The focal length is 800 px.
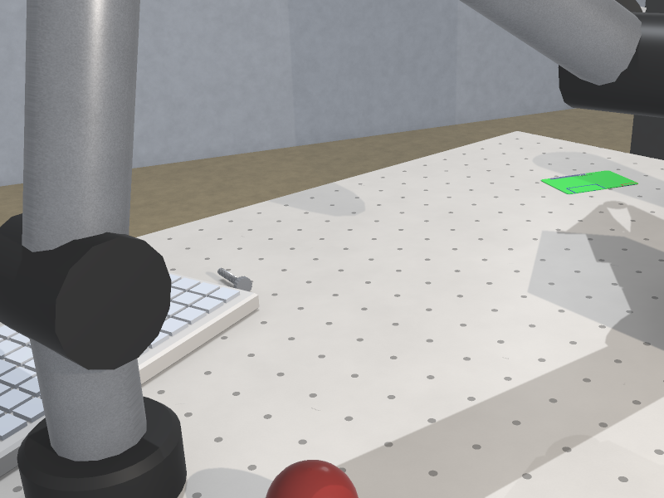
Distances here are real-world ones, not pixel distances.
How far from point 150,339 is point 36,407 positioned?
0.130 m

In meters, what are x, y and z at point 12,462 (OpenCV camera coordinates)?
(-0.170, 0.113, 0.427)

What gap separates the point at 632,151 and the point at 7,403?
1.091m

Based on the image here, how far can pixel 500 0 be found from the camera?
1.378ft

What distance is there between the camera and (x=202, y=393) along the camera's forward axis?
0.494m

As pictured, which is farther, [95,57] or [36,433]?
[36,433]

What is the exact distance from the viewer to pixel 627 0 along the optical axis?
58.1 cm

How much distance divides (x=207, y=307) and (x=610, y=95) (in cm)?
29.9

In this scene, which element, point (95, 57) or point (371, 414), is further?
point (371, 414)

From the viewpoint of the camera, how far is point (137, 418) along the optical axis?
38.7cm

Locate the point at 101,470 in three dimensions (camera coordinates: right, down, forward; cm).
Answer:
(-10.6, 10.2, 37.0)

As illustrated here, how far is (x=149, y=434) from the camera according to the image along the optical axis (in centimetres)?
39.5

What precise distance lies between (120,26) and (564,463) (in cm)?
30.3

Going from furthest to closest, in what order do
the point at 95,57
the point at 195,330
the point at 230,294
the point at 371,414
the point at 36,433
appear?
1. the point at 230,294
2. the point at 195,330
3. the point at 371,414
4. the point at 36,433
5. the point at 95,57

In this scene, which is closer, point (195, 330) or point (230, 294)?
point (195, 330)

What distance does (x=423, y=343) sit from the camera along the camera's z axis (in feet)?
1.778

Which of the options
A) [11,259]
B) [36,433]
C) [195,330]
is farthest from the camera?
[195,330]

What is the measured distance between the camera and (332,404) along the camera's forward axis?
1.564 ft

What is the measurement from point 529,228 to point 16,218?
488 mm

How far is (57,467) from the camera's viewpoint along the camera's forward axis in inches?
14.68

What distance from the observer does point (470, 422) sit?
454 millimetres

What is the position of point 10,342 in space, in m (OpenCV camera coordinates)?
(-0.212, 0.061, 0.529)

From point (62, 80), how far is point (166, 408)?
177 mm
